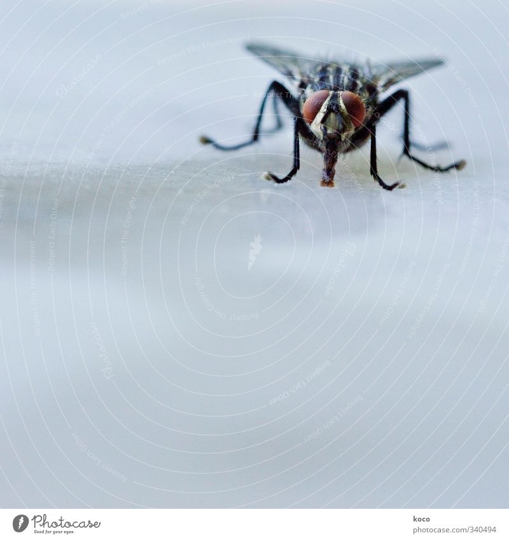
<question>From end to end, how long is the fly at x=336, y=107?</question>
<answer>Probably 14 millimeters.</answer>
